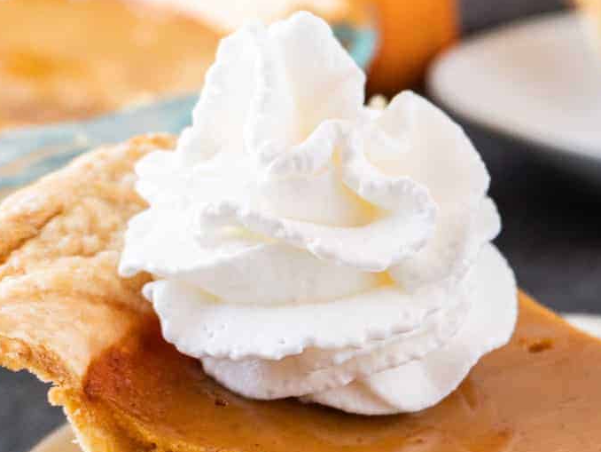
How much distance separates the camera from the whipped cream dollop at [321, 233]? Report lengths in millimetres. Roughly 287 millimetres.
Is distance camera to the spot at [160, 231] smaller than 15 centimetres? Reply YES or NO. NO.
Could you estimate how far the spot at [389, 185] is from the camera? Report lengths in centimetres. Roughly 29.0 centimetres.
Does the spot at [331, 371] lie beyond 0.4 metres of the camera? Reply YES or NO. NO.
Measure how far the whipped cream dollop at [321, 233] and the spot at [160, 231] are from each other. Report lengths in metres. Roughly 0.021 metres.
